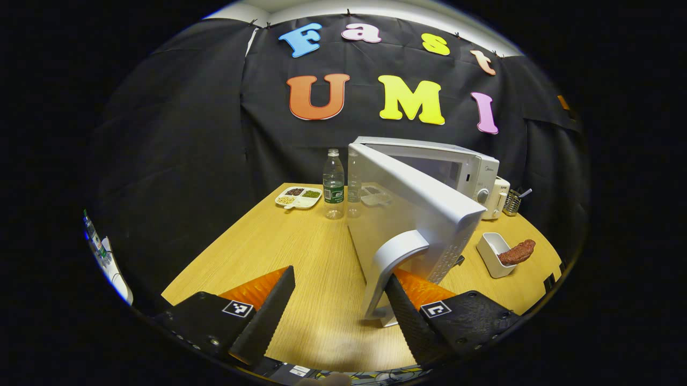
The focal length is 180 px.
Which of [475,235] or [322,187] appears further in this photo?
[322,187]

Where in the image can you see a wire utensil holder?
(512, 202)

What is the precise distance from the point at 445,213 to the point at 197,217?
0.842 meters

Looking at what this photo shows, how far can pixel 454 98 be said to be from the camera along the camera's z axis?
0.613 metres

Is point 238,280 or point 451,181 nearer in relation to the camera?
point 238,280

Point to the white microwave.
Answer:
[461, 164]

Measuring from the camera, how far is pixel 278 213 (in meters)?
0.493

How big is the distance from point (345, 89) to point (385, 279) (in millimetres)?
831

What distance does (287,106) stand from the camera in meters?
0.668

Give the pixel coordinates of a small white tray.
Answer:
[491, 252]

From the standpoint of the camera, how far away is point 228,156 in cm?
63.6

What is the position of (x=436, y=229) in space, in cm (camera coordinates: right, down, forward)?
(6.2, 2.6, 9.9)

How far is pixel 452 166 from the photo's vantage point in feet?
1.310

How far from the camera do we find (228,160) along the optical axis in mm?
640

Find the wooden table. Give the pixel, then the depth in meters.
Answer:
[321, 252], 0.350 meters

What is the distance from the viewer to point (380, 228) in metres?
0.200

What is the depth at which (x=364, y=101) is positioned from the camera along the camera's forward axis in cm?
67.4

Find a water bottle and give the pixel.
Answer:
[334, 184]

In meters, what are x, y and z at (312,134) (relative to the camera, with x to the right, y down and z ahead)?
(-0.138, -0.313, 0.720)

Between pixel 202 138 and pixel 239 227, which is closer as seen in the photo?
pixel 239 227

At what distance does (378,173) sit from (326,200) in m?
0.298

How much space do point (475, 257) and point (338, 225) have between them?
0.374 meters

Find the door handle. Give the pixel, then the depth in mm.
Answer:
(397, 252), 110 mm
